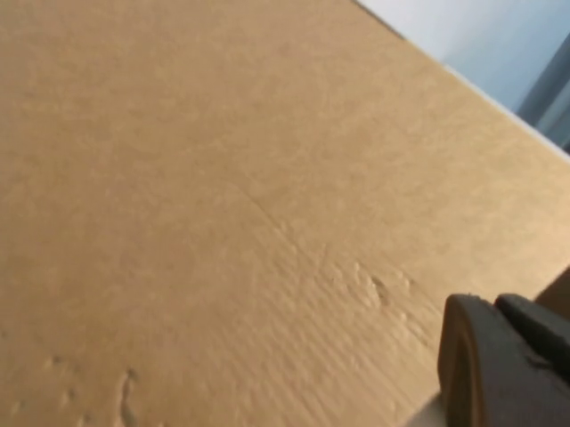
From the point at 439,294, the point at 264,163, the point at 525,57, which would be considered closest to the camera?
the point at 439,294

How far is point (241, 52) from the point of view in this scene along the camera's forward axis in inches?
10.29

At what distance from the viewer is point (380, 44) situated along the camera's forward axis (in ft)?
0.958

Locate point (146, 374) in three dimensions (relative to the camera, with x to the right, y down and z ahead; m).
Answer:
(-0.038, 0.044, 0.152)

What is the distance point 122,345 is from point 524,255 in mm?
155

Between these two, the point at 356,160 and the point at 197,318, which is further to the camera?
the point at 356,160

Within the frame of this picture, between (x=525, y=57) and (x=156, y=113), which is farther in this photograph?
(x=525, y=57)

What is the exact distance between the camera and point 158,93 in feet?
0.750

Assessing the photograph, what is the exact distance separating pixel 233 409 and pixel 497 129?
0.630 ft

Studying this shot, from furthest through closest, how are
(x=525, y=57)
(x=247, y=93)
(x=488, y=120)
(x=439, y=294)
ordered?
1. (x=525, y=57)
2. (x=488, y=120)
3. (x=247, y=93)
4. (x=439, y=294)

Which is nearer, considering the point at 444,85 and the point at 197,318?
the point at 197,318

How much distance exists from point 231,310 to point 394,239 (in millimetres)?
72

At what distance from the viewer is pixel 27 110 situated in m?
0.206

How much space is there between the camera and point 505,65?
1051mm

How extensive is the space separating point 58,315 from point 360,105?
162 millimetres

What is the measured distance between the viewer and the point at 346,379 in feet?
0.541

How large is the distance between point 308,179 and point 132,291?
0.084 metres

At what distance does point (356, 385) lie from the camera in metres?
0.164

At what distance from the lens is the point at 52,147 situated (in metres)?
0.197

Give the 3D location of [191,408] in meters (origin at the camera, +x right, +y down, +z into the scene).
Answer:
(-0.025, 0.052, 0.149)

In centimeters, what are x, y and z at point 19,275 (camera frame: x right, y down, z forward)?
(-7.8, 1.7, 16.3)

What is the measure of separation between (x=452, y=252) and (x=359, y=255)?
39mm

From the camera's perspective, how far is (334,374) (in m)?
0.165
